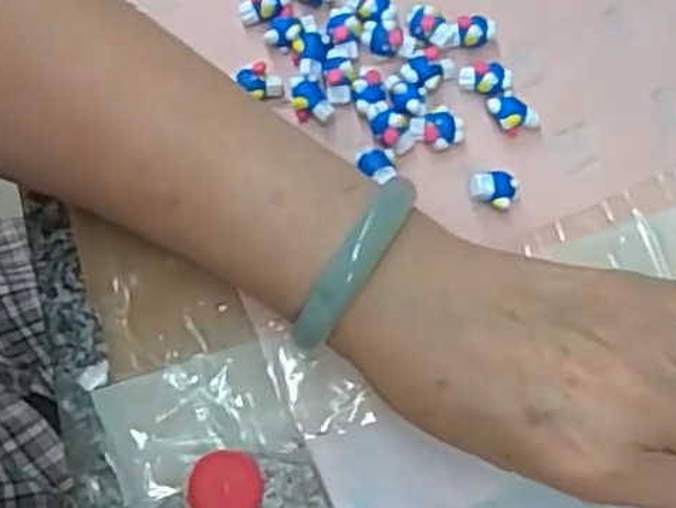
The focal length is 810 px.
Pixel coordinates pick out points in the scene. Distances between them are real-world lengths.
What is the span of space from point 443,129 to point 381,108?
1.05 inches

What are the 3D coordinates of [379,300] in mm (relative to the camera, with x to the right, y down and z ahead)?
(13, 14, 250)

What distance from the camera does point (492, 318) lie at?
0.25 meters

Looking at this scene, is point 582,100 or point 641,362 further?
point 582,100

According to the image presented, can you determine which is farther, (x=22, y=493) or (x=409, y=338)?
(x=22, y=493)

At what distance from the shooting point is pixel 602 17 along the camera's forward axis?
0.35 metres

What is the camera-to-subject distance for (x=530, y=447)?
0.788ft

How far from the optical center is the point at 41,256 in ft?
1.10

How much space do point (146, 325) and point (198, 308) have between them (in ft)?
0.07

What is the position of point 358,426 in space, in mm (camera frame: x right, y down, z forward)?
(8, 66, 307)

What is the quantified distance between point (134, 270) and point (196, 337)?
3.9 centimetres

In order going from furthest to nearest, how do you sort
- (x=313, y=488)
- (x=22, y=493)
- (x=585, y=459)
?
(x=22, y=493) > (x=313, y=488) > (x=585, y=459)

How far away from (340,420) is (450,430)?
0.07 m

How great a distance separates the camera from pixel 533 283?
256 millimetres

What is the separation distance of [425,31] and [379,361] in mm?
154

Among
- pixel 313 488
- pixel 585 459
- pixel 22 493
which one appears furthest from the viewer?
pixel 22 493

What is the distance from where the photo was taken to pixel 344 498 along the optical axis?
301 mm

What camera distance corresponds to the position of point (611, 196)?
329mm

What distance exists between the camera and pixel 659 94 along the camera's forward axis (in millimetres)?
344

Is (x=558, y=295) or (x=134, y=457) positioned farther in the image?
(x=134, y=457)

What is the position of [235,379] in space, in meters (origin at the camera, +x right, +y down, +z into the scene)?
(-0.040, 0.049, 0.312)

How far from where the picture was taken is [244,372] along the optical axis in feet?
1.03

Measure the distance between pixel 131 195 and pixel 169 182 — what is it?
17 millimetres
